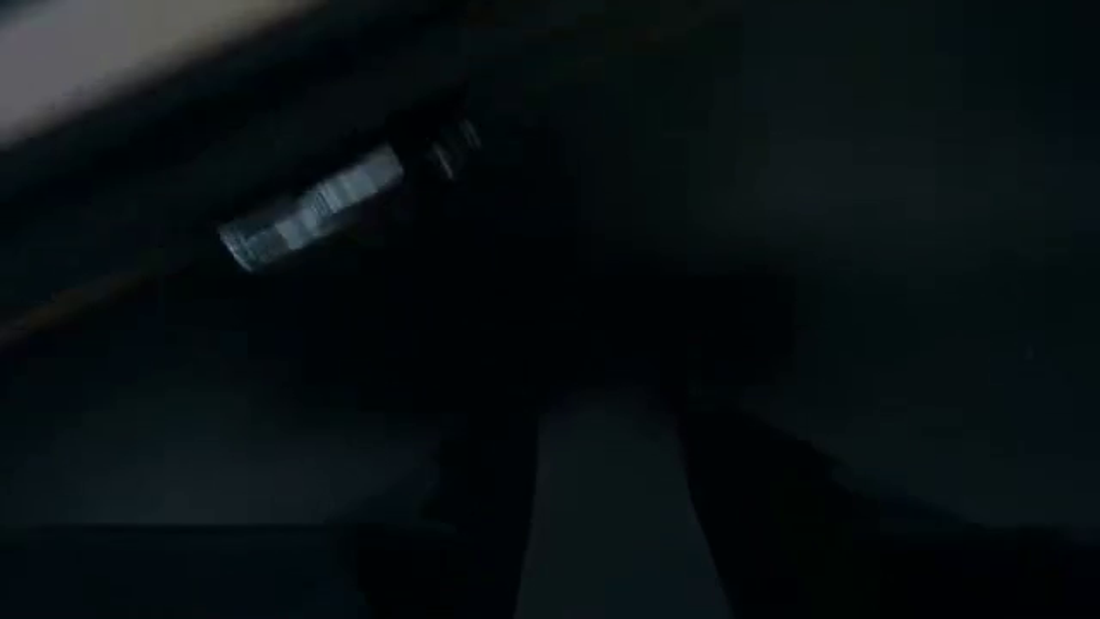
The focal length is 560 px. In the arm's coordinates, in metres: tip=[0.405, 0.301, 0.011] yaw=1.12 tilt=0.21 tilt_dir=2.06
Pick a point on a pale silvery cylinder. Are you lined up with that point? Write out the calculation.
Pale silvery cylinder: at (336, 203)
Going straight down, the gripper lands at: (605, 412)
Error right in the picture ≈ -0.046 m
Error up in the picture ≈ 0.040 m
Picture right, in the arm's axes = (cos(yaw), sin(yaw)) = (cos(1.12), sin(1.12)) = (0.436, 0.900)
Picture up, in the arm's axes = (-sin(yaw), cos(yaw)) = (-0.900, 0.436)
Move = error right × picture right + error up × picture up = -0.046 × (0.436, 0.900) + 0.040 × (-0.900, 0.436) = (-0.056, -0.024) m
Target = tip + move = (0.405, 0.301) + (-0.056, -0.024) = (0.349, 0.277) m
Distance to move = √((-0.056)² + (-0.024)²) = 0.061 m
Lined up (within 0.02 m)? 0.061 ≥ 0.02, so no
